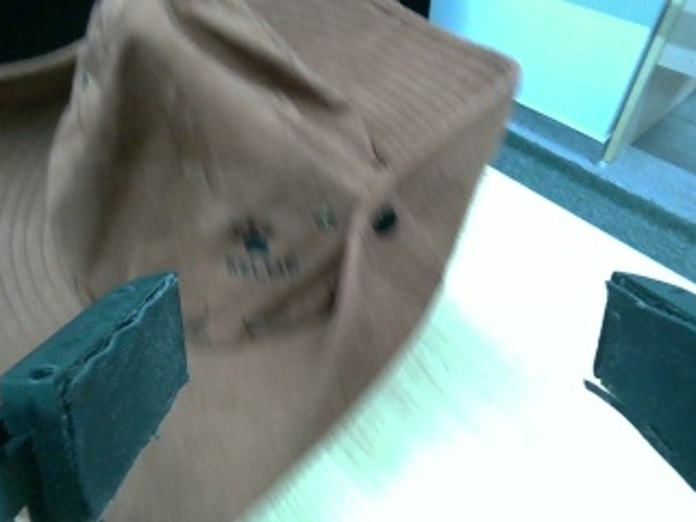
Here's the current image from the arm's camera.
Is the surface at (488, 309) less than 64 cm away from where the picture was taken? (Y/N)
Y.
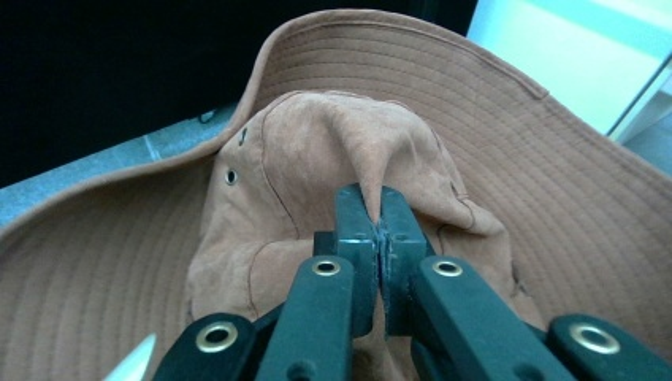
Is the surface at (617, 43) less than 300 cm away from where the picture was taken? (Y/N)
Y.
